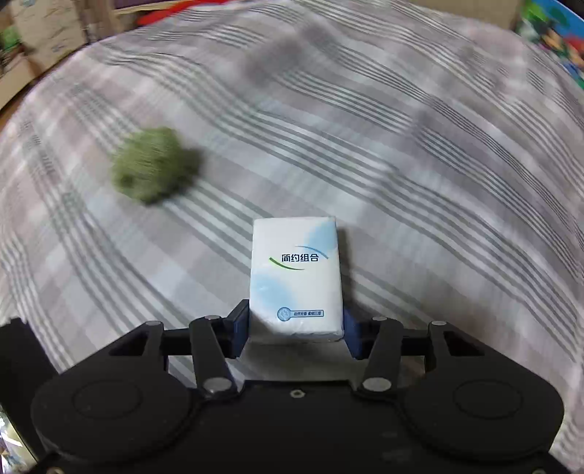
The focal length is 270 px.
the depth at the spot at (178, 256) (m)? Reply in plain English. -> It's roughly 0.177 m from the lens.
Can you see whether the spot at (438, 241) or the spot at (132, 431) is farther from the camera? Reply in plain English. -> The spot at (438, 241) is the more distant one.
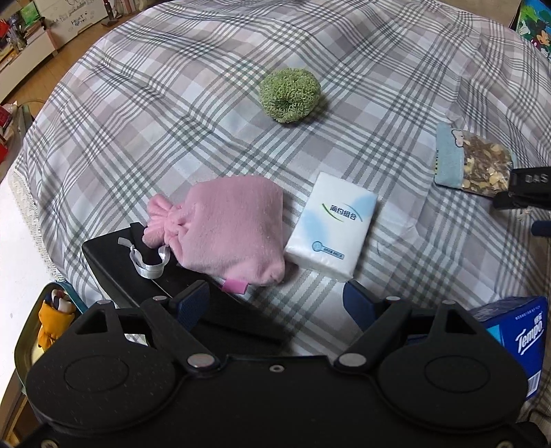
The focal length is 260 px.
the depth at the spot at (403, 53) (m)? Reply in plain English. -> It's roughly 0.315 m from the lens.
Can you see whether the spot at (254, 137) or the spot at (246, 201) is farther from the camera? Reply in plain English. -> The spot at (254, 137) is the more distant one.
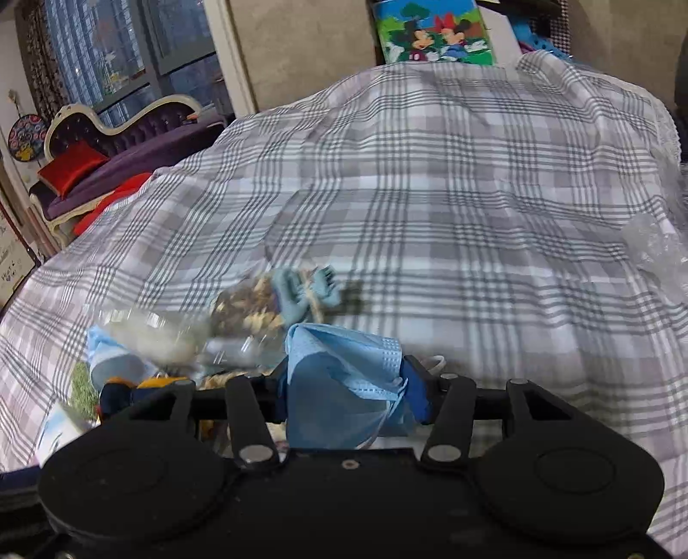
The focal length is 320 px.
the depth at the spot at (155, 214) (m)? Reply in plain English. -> It's roughly 0.409 m from the lens.
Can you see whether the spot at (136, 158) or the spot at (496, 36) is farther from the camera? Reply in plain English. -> The spot at (136, 158) is the more distant one.
